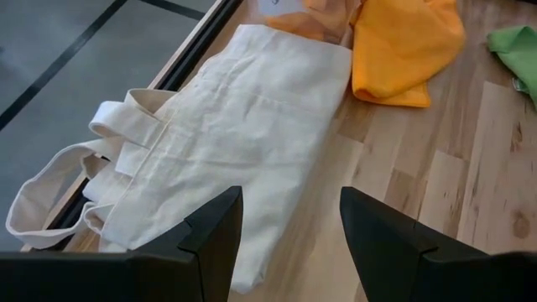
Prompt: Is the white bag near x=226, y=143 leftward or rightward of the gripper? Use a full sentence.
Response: To bring the tool in line with the white bag near x=226, y=143, nudge it left.

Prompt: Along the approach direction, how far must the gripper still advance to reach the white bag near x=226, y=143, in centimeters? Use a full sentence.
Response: For the fingertips to be even with the white bag near x=226, y=143, the arm must advance 20 cm.

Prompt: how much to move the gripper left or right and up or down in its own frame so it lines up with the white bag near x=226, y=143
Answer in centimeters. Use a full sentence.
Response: In gripper coordinates, pointing the fingers straight at the white bag near x=226, y=143 calls for a shift of 6 cm to the left and 4 cm down.

